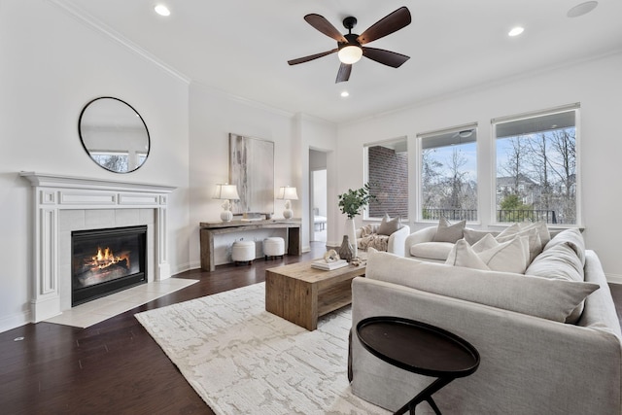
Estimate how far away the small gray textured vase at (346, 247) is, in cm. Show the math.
Edge pixels: (345, 235), (348, 262)
Physical size ≈ 30.6 cm
Size in the image = √((348 - 345)² + (262 - 235)²) = 27 px
Focal length ≈ 270 px
Depth = focal length · physical size / size in the image = 270 · 30.6 / 27 = 306.0 cm
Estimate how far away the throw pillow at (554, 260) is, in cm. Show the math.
Edge pixels: (525, 271), (584, 278)
Physical size ≈ 31.5 cm
Size in the image = √((584 - 525)² + (278 - 271)²) = 59 px
Depth = focal length · physical size / size in the image = 270 · 31.5 / 59 = 144.2 cm
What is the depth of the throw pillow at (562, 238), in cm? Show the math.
Edge pixels: (543, 248), (585, 248)
Physical size ≈ 33.3 cm
Size in the image = 585 - 543 = 42 px
Depth = focal length · physical size / size in the image = 270 · 33.3 / 42 = 214.1 cm
